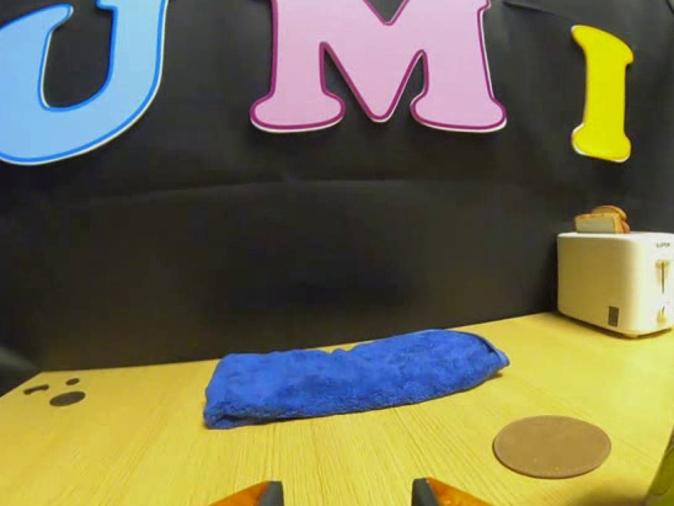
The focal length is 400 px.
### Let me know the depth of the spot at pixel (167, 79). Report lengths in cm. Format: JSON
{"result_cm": 44.2}

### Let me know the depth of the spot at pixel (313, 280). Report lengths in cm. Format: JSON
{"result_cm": 55.0}

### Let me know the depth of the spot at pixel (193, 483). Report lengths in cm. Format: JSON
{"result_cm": 24.4}

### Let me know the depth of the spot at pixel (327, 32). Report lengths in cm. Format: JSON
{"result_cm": 46.9}

